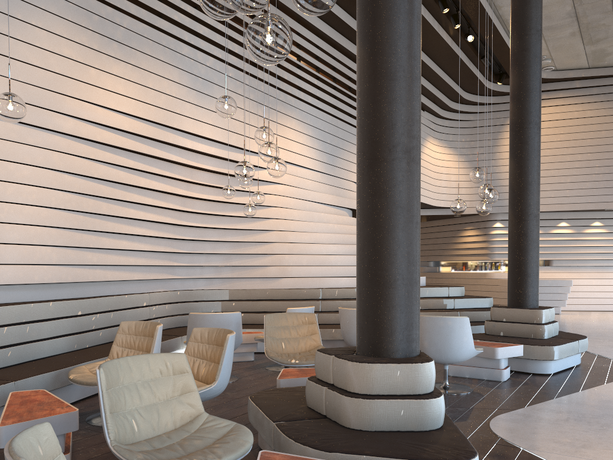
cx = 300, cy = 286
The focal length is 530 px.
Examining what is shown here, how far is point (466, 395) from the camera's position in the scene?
5.06m

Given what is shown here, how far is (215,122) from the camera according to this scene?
683 centimetres

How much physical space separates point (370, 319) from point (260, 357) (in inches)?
173

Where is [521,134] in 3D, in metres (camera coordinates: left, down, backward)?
(-2.79, -1.92, -6.65)

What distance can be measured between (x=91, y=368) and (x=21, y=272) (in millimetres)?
1157

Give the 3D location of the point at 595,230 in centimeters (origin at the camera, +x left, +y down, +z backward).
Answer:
(-799, -152, -1427)

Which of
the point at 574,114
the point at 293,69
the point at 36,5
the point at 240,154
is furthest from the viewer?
the point at 574,114

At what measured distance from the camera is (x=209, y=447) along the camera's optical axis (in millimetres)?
2545

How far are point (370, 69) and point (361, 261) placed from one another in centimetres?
108

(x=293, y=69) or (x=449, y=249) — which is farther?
(x=449, y=249)

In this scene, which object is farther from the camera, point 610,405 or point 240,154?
point 240,154

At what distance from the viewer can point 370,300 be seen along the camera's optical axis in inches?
119

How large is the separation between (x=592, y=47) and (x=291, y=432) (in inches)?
502

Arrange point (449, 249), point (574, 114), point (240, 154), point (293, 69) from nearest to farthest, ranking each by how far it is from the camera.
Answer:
point (240, 154)
point (293, 69)
point (574, 114)
point (449, 249)

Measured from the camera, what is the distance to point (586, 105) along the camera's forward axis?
13.4m

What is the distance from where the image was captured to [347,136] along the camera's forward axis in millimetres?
9882

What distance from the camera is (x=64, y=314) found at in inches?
206

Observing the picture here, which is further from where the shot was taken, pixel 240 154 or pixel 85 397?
pixel 240 154

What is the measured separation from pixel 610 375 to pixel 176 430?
527cm

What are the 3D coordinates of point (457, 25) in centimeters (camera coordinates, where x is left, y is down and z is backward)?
(-296, -492, -993)

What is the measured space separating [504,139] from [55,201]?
12347mm

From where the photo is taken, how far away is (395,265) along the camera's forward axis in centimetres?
296

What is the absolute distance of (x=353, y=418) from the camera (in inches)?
110
